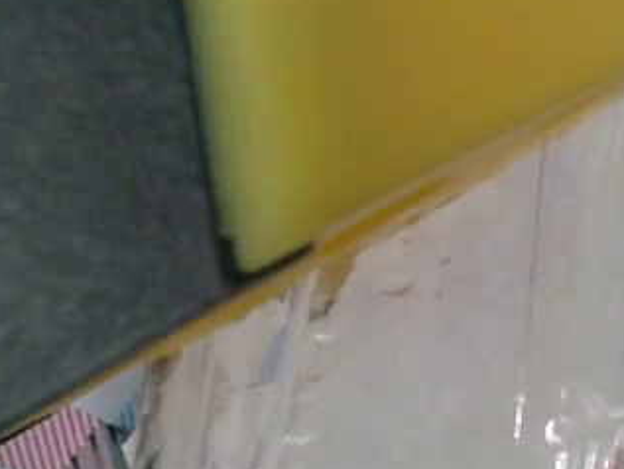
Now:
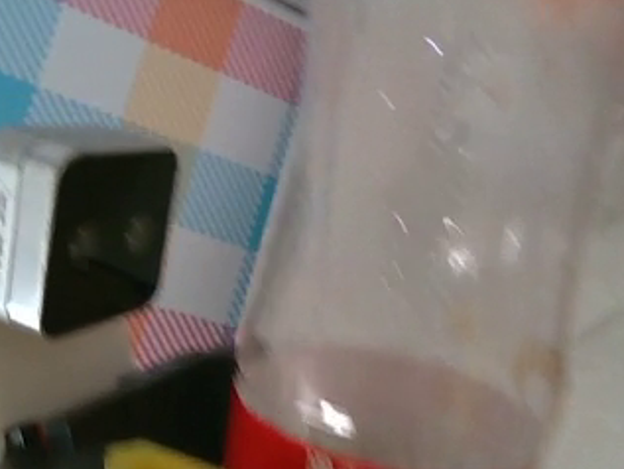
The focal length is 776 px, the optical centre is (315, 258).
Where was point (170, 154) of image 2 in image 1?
moved
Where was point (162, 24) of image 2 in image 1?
out of view
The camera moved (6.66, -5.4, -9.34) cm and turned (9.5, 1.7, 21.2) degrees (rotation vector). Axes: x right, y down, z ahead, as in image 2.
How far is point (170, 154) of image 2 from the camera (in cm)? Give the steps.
In image 1: it moved, so can't triangulate
Depth ≈ 18.5 cm
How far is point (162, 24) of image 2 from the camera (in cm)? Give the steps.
In image 1: out of view, so can't triangulate
Depth ≈ 81.1 cm
